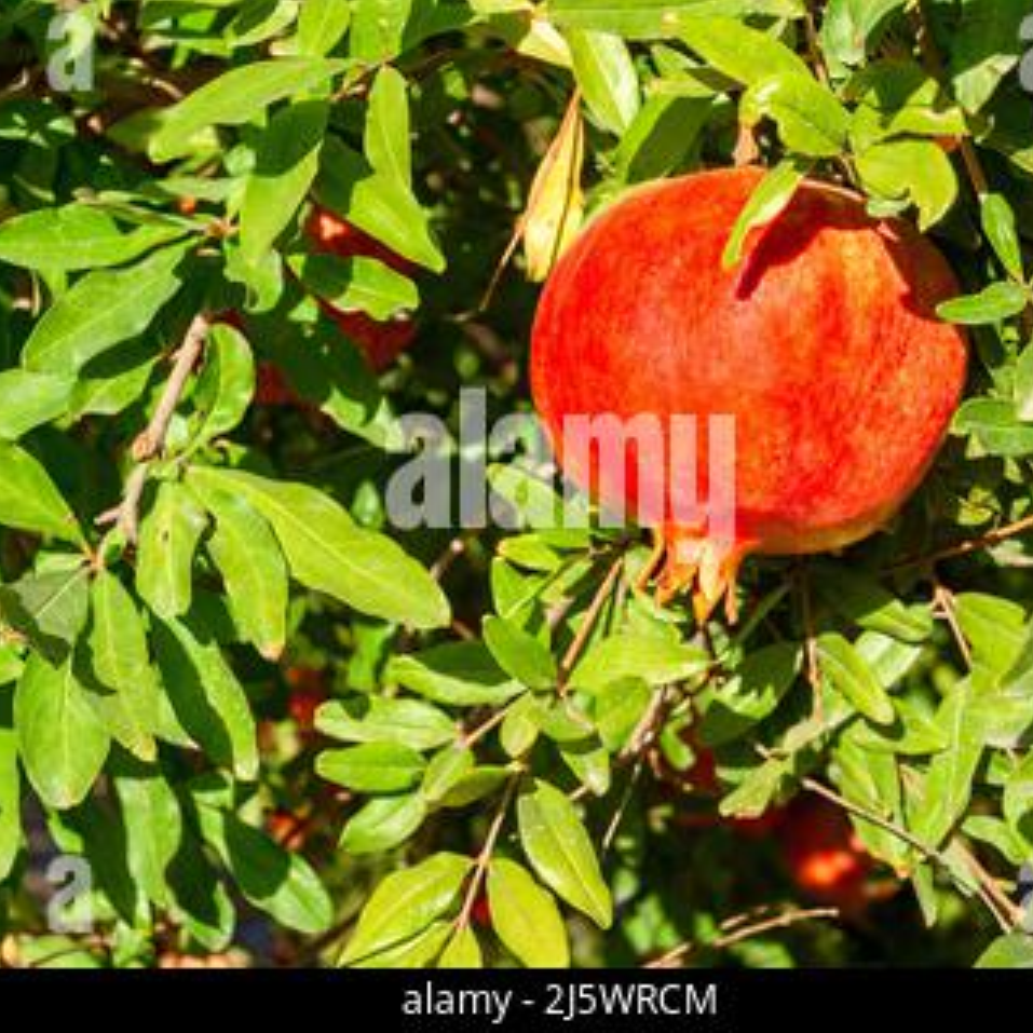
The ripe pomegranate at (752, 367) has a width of 3.6 inches.
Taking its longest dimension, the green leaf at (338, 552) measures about 2.5 inches.
